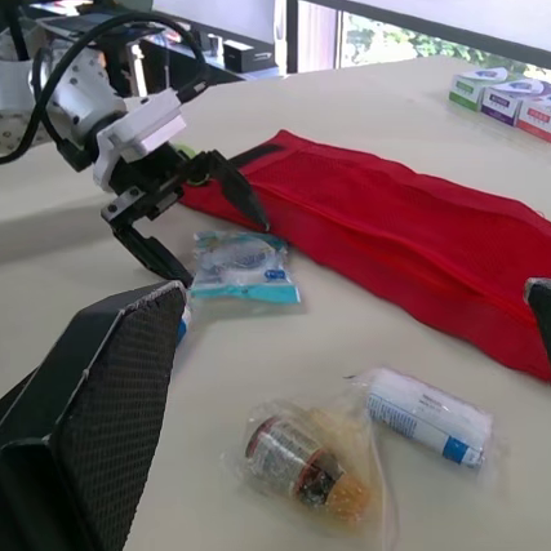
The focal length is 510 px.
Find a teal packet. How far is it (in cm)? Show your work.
Location: (240, 263)
Edges: (198, 264), (285, 269)
Span in pixels = sqrt((285 - 198)^2 + (269 - 264)^2) = 87 px
True span: about 6.8 cm
Distance = focal length * true span / span in pixels = 510 * 6.8 / 87 = 39.9 cm
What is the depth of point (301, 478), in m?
0.23
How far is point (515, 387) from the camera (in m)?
0.29
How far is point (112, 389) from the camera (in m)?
0.07
